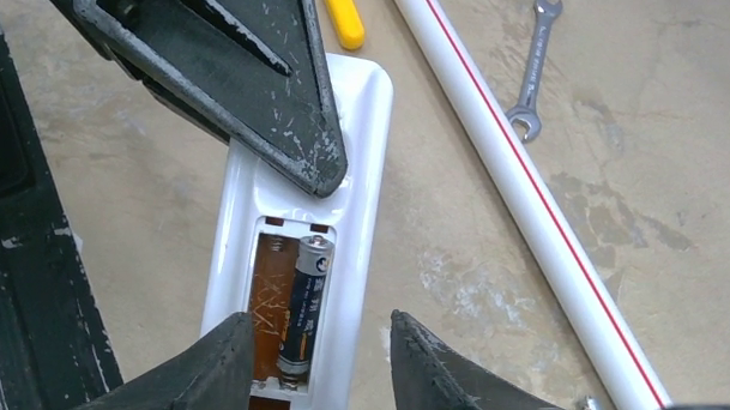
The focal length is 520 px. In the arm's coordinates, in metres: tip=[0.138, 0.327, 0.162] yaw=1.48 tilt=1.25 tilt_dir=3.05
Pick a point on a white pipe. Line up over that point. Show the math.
White pipe: at (614, 351)
Going straight down, the gripper lands at: (319, 327)
Gap right in the picture ~ 0.154 m
Gap up in the picture ~ 0.019 m, ignoring height (the point only appears below the landing spot because of the viewpoint)
Picture right, in the arm's axes = (cos(yaw), sin(yaw)) = (cos(1.48), sin(1.48)) = (0.091, 0.996)
Picture up, in the arm's axes = (-sin(yaw), cos(yaw)) = (-0.996, 0.091)
Move = gap right * picture right + gap up * picture up = 0.154 * (0.091, 0.996) + 0.019 * (-0.996, 0.091) = (-0.005, 0.155) m
New position = tip + move = (0.138, 0.327) + (-0.005, 0.155) = (0.133, 0.482) m
Length of the move = sqrt((-0.005)**2 + 0.155**2) = 0.155 m
Lined up to begin with (within 0.02 m)? 0.155 >= 0.02, so no
